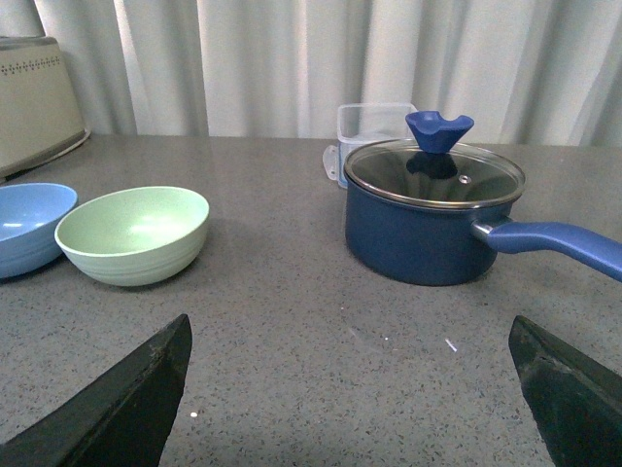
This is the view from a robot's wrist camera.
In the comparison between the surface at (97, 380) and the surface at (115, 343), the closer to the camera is the surface at (97, 380).
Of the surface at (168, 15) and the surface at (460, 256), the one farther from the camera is the surface at (168, 15).
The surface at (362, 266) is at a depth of 39 cm.
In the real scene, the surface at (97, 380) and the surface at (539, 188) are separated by 62 cm, point to point.
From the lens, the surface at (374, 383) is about 27 cm away.
